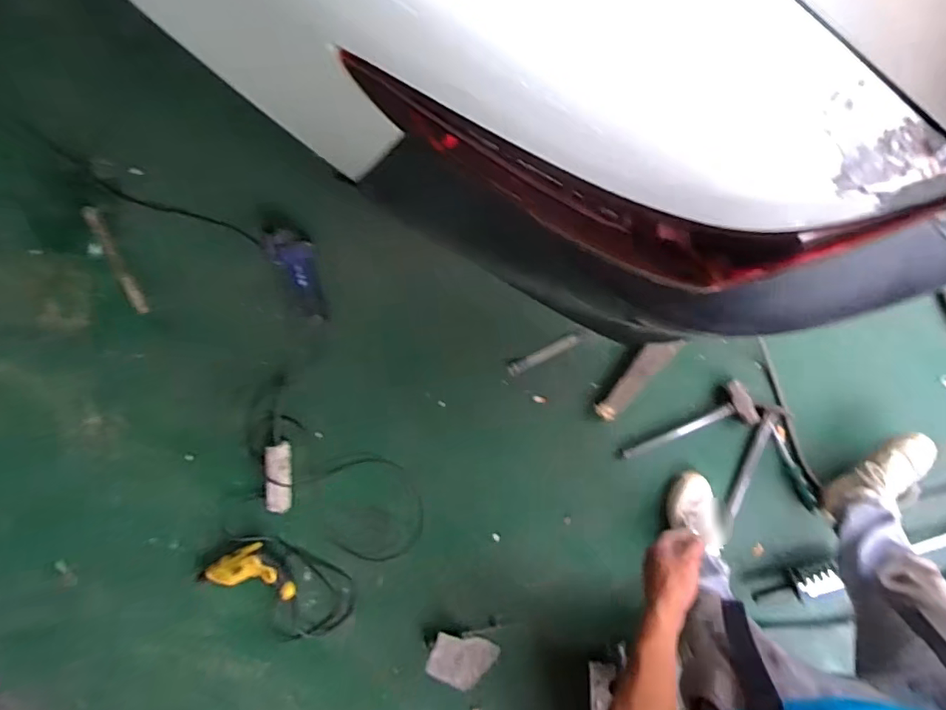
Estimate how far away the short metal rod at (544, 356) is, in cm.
131.0
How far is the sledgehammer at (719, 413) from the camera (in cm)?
128.0
